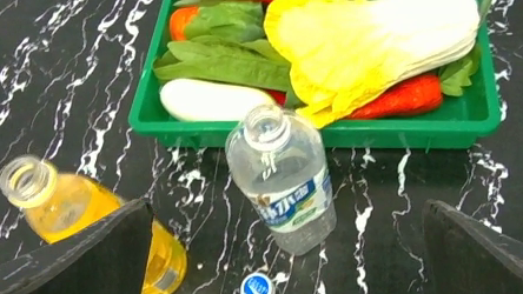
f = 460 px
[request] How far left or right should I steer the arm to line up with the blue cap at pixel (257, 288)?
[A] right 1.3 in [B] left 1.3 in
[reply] B
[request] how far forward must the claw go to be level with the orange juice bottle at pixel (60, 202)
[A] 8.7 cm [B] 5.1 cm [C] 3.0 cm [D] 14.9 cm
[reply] A
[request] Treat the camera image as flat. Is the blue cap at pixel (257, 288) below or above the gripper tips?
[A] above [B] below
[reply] B
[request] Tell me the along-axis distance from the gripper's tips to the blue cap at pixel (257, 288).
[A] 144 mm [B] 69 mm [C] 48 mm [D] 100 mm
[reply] D
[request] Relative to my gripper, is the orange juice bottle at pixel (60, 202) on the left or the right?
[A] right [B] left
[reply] B
